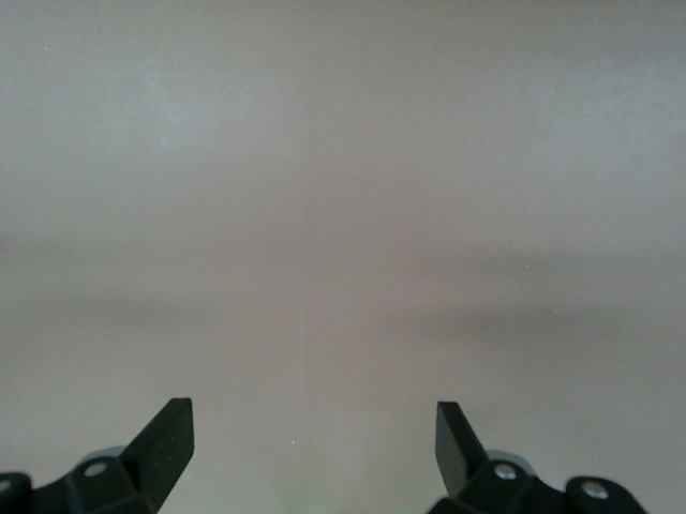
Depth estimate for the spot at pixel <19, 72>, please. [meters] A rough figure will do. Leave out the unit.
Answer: 0.52
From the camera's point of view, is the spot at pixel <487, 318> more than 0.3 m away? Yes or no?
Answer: yes
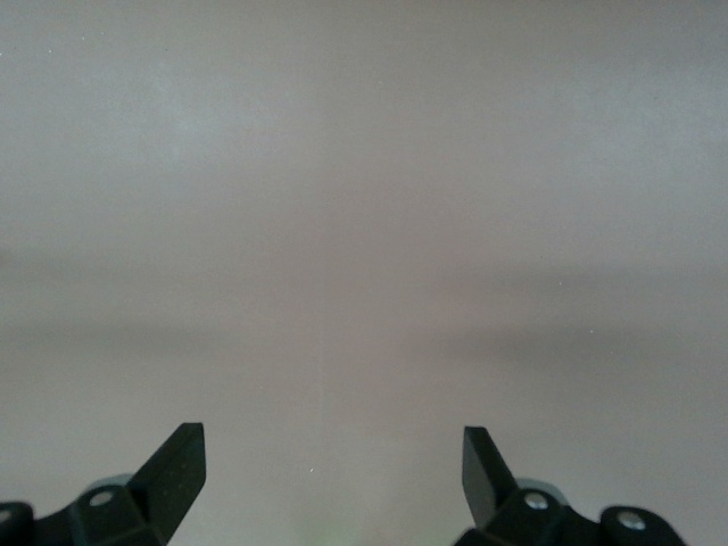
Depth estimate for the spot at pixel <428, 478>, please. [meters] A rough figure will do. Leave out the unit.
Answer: 0.61
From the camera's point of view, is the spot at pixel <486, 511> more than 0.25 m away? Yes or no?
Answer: no
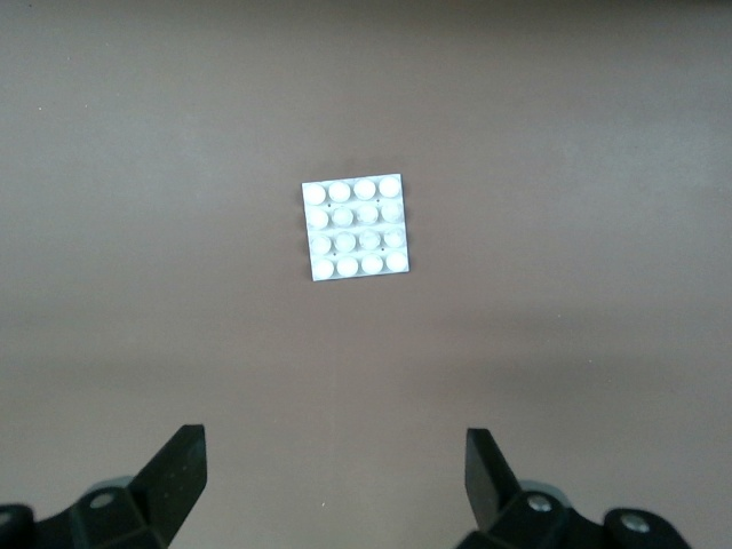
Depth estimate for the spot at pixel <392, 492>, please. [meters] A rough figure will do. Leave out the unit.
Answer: 0.62
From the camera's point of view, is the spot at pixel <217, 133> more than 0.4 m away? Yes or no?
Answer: yes
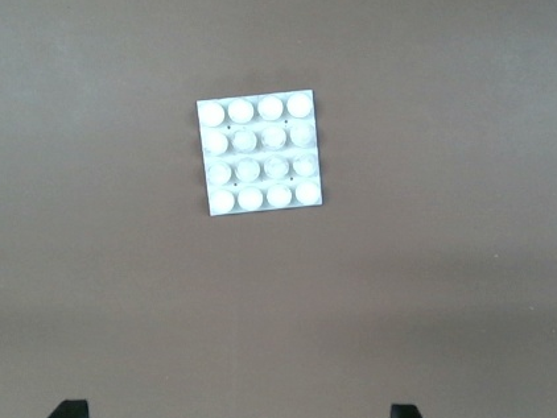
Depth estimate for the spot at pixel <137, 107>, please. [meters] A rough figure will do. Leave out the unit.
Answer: 0.57
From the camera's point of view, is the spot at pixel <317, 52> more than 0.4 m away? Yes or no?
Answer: yes
